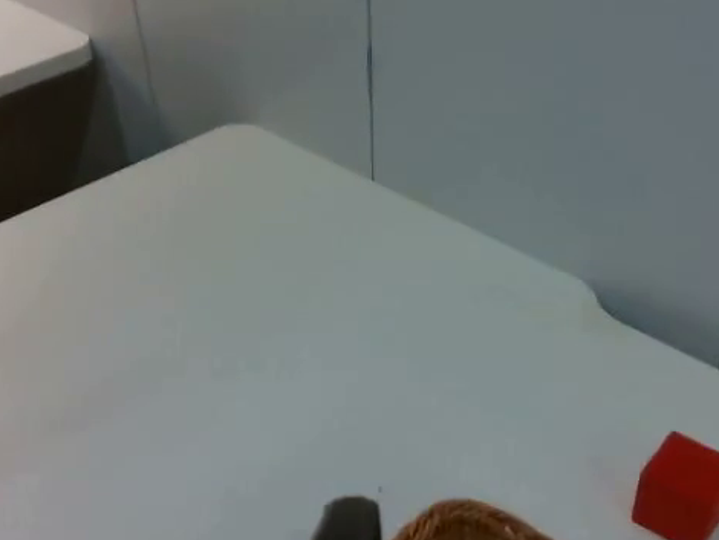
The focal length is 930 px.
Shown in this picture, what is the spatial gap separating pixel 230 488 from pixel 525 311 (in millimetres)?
308

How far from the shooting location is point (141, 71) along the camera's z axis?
1.22 metres

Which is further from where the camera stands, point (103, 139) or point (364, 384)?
point (103, 139)

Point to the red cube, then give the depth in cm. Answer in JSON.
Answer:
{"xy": [686, 490], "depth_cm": 58.4}

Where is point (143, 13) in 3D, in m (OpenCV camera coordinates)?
(-0.260, -0.308, 1.150)

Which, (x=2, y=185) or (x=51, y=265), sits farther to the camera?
(x=2, y=185)

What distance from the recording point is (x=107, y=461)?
2.221 feet

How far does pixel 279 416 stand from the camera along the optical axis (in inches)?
27.97

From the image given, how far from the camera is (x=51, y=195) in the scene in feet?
4.65

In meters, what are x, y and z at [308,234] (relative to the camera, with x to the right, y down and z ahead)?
(-0.050, -0.035, 0.917)

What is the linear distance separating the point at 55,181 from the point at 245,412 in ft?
2.69

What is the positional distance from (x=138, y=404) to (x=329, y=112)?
0.41 metres

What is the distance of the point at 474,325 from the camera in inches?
31.46

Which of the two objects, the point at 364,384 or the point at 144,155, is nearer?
the point at 364,384

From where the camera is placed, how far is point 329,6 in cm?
91.9

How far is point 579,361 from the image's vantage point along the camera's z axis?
0.76 m

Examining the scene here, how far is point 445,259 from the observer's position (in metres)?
0.88

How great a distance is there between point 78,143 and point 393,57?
0.69m
